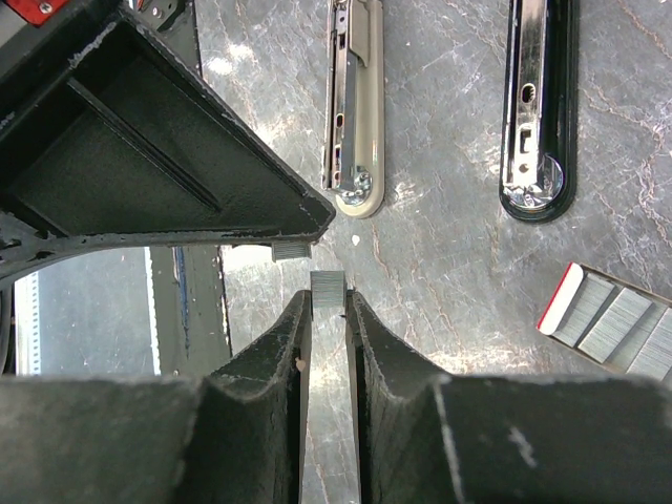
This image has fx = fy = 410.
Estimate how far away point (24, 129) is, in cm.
9.9
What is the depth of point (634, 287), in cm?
19.1
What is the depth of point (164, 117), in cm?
11.8
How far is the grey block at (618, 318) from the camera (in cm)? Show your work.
Physical span: about 3.5 cm
Endpoints: (589, 355), (638, 295)
Span in the image = sqrt((638 - 589)^2 + (355 - 295)^2) = 77 px
Distance from the camera = focal length * physical span / span in the image = 410 * 3.5 / 77 = 18.6 cm
